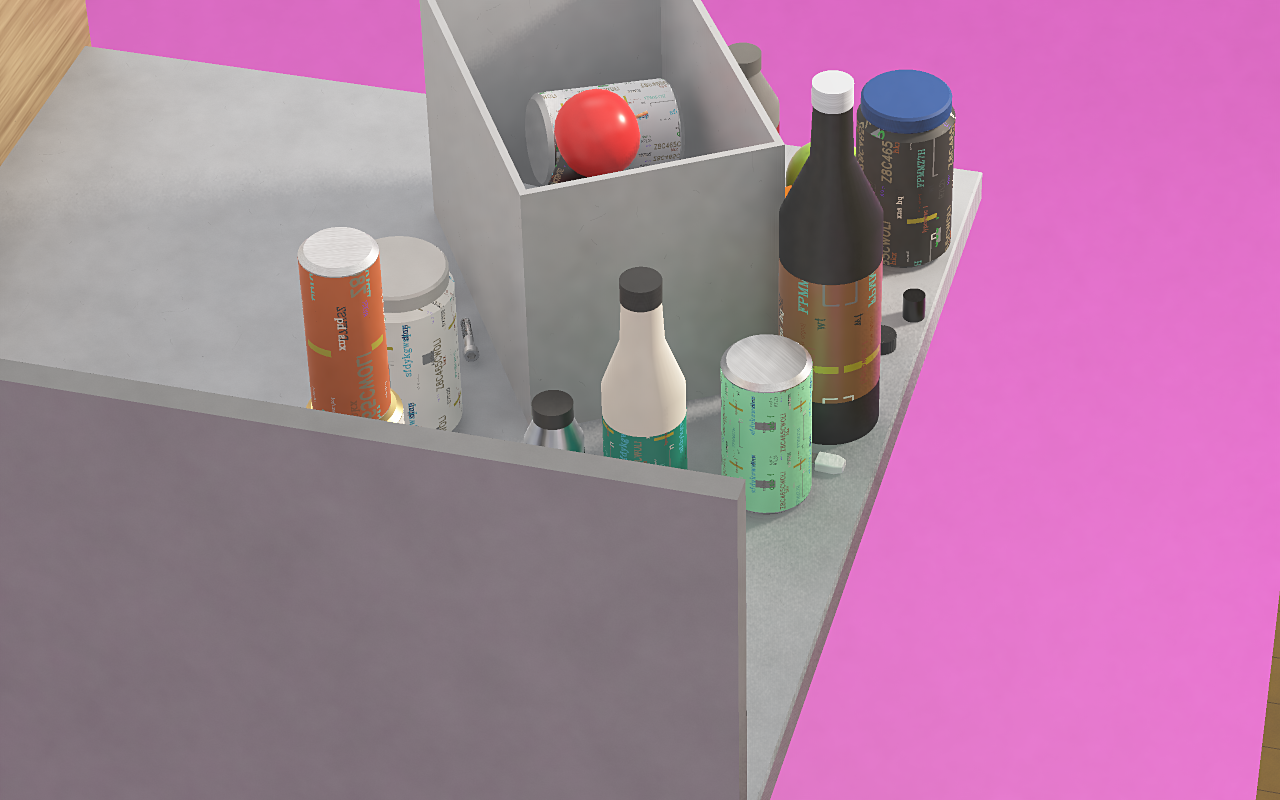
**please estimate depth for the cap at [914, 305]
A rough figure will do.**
I'd say 10 feet.

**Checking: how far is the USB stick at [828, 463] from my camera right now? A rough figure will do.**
Close to 9 feet.

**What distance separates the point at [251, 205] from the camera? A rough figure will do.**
The depth is 10 feet.

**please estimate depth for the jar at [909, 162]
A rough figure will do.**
The depth is 10 feet.

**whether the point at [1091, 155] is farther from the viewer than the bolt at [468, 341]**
yes

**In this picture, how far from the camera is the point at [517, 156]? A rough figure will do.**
10 feet, roughly.

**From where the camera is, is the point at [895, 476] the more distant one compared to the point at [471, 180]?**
yes

